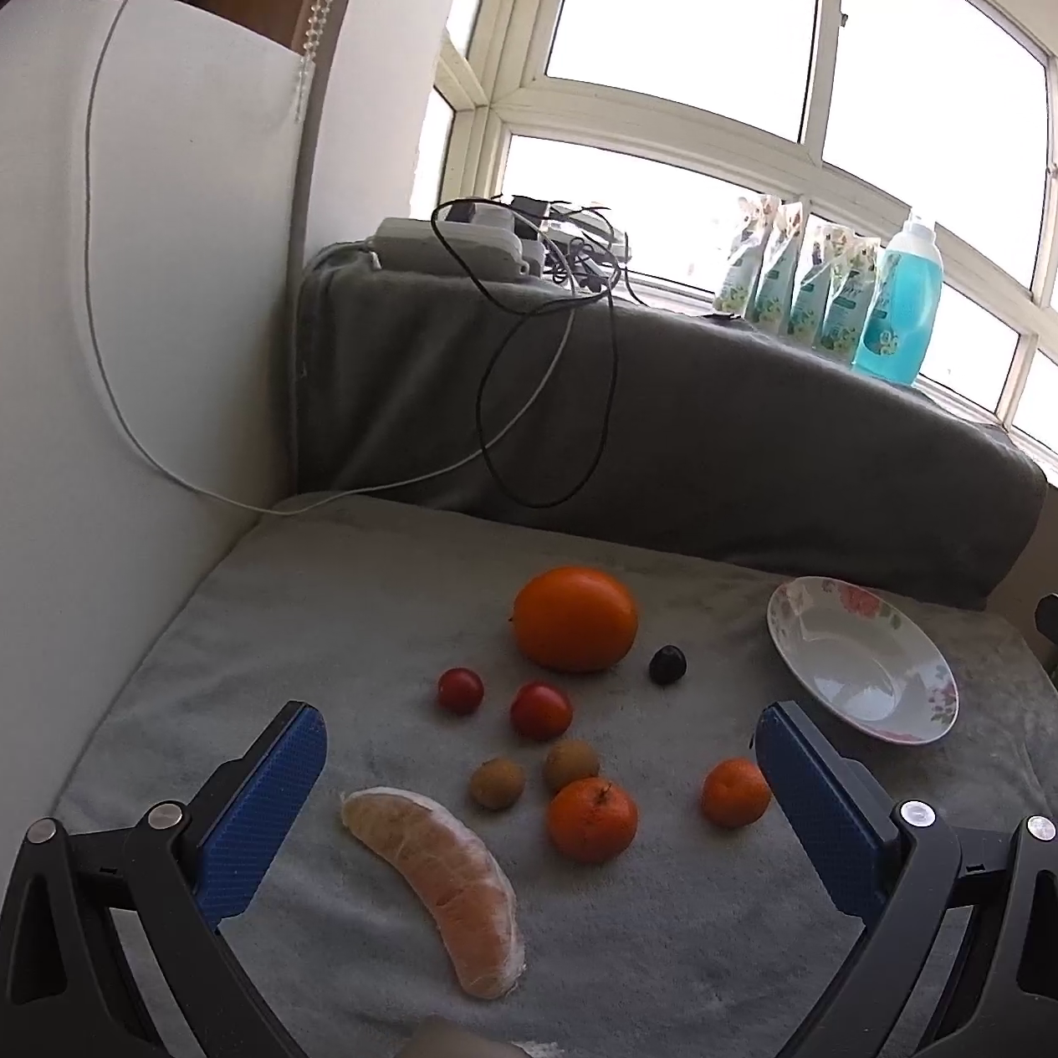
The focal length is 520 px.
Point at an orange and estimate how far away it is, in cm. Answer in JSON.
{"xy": [576, 621], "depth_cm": 29.0}
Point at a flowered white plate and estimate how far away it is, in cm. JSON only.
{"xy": [855, 651], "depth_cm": 36.1}
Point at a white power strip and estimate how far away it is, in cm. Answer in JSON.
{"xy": [405, 243], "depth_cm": 35.5}
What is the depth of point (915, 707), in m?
0.300
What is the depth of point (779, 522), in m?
0.447
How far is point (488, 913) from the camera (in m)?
0.163
